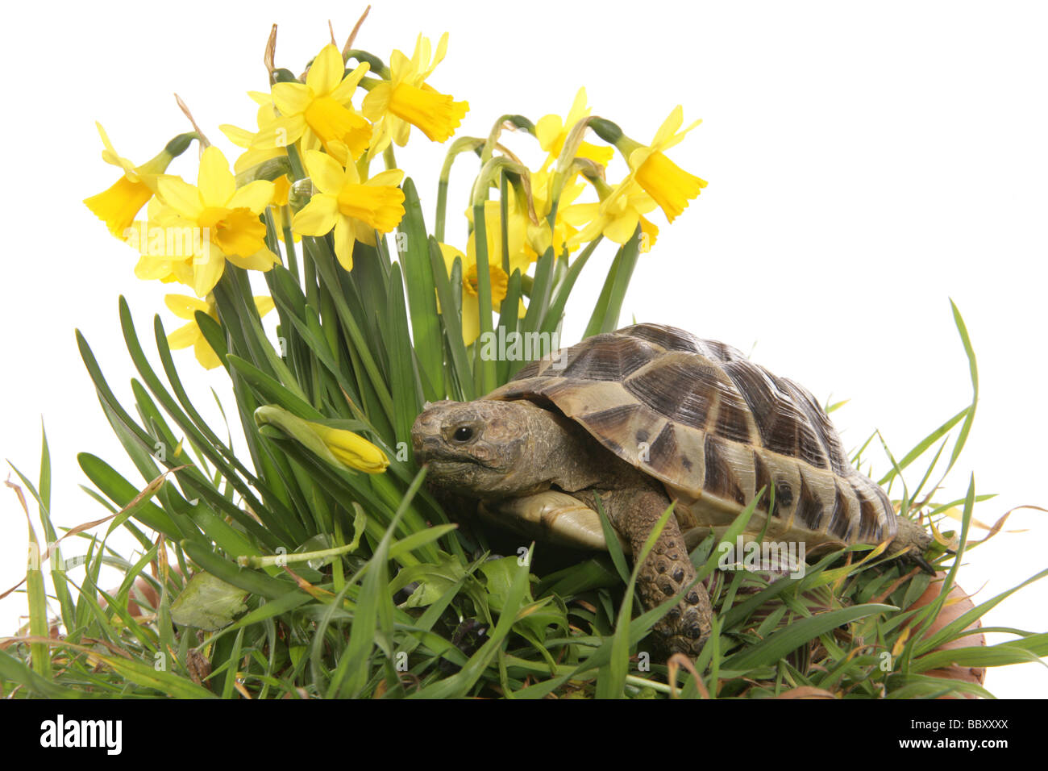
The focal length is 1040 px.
The object referred to as the tortoise @ <659, 459> is roughly 18.0 cm long.
For the tortoise @ <659, 459>, the width is 10.9 cm.
The direct distance between the green leaf @ <420, 290> and the tortoise @ <659, 459> works out to 10.5 cm.
Along the camera's viewing axis, the tortoise @ <659, 459> is 34.7 cm out.
